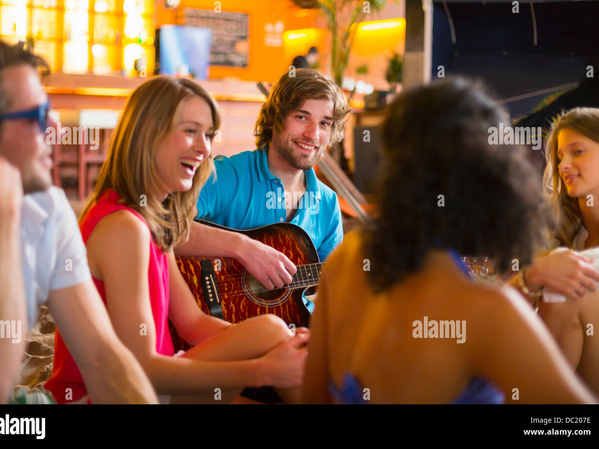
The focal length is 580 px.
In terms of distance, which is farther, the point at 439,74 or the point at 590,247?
the point at 439,74

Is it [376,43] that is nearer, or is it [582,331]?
[582,331]

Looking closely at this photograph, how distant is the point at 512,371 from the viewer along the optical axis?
784 mm

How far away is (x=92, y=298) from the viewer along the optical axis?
1046 millimetres

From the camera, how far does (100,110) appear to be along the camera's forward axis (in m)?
4.76

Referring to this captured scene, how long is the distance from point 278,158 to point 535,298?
0.98 meters

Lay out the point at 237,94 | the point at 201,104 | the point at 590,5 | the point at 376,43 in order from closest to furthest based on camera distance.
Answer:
the point at 201,104, the point at 590,5, the point at 237,94, the point at 376,43

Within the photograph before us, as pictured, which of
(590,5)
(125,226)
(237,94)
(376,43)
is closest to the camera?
(125,226)

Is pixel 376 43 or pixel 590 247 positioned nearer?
pixel 590 247

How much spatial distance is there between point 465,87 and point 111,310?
2.53 feet

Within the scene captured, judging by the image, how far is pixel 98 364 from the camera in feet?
3.43

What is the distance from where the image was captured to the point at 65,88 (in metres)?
4.61

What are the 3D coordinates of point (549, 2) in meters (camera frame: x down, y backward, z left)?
(-1.03, -2.70, -1.16)

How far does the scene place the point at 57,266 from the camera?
39.9 inches

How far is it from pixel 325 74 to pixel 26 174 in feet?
4.44

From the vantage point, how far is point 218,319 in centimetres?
152

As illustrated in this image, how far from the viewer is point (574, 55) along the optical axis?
2.63 meters

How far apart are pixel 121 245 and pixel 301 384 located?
0.48 m

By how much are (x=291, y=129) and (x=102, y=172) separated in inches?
32.1

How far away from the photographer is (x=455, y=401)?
2.81 feet

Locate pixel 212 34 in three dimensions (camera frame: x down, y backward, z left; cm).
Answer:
(-265, -810, 121)

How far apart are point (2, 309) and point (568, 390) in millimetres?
857

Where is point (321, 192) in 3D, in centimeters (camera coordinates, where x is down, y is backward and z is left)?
(-11, -207, -8)
